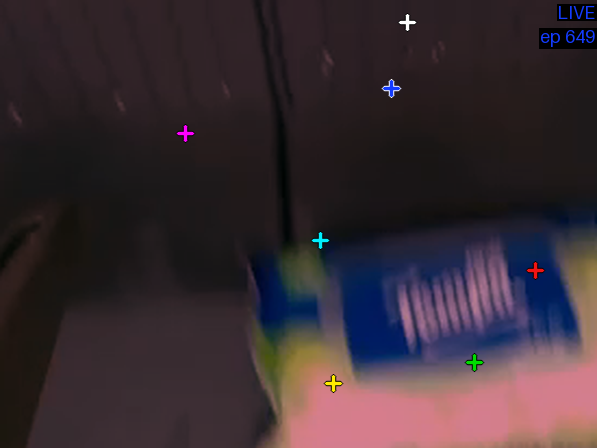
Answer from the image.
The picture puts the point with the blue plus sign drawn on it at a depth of 47.0 cm.
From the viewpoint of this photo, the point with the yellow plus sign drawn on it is 30.3 cm away.
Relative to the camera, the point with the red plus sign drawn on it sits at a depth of 31.9 cm.
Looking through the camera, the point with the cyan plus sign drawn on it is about 41.0 cm away.
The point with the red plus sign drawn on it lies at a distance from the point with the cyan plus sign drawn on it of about 13.1 cm.
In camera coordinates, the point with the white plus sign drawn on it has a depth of 43.8 cm.
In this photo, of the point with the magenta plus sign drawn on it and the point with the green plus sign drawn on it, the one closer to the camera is the point with the green plus sign drawn on it.
